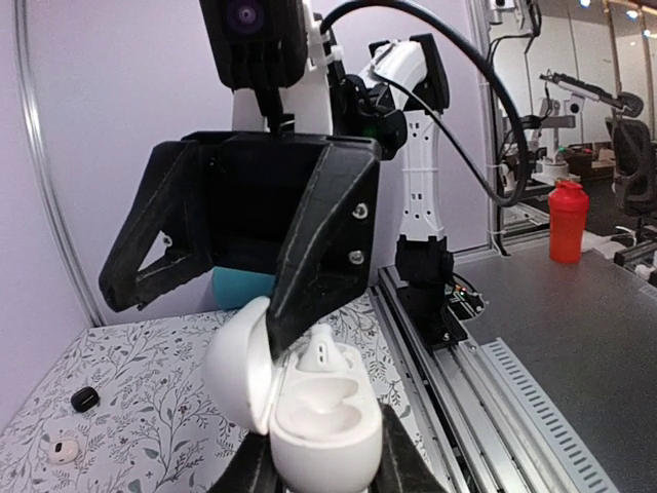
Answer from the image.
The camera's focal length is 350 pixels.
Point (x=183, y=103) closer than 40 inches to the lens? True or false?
True

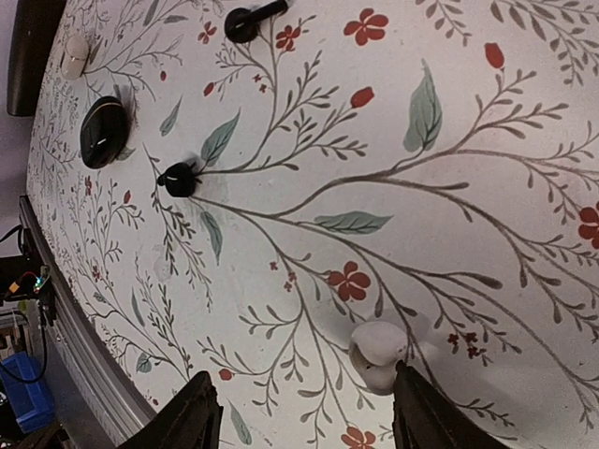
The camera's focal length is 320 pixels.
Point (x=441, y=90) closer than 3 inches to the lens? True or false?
False

